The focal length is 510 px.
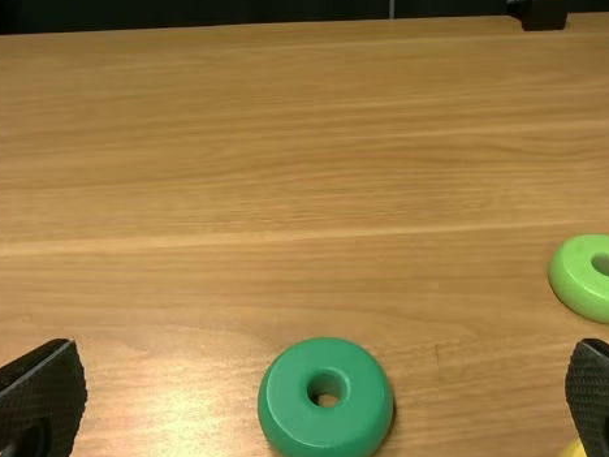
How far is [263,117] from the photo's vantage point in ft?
1.376

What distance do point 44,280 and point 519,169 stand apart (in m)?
0.316

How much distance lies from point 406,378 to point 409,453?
35 mm

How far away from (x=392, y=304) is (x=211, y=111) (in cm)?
24.5

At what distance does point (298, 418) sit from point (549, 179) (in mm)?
246

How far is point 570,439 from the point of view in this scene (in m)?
0.218

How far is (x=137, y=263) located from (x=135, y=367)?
0.071 m

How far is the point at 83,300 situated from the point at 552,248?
0.271 metres

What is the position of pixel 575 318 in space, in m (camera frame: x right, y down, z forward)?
(0.141, 0.047, 0.262)

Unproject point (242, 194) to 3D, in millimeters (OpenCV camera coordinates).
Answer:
(-42, -23, 348)

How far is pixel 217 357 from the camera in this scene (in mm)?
256

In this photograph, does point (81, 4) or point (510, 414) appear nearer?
point (510, 414)

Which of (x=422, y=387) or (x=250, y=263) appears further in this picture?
(x=250, y=263)

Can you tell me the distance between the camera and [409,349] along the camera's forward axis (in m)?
0.254

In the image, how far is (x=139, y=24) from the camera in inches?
24.05

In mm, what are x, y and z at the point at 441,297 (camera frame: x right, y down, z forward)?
(74, 37, 277)

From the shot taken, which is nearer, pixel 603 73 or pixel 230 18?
pixel 603 73

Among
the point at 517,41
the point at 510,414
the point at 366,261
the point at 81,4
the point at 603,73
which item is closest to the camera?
the point at 510,414

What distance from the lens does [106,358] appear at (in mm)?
259

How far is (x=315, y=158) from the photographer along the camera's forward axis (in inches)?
14.79

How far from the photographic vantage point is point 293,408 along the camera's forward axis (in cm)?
21.4

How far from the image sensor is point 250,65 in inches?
19.45

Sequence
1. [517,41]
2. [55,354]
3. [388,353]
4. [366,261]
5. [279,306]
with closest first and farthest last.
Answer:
[55,354]
[388,353]
[279,306]
[366,261]
[517,41]
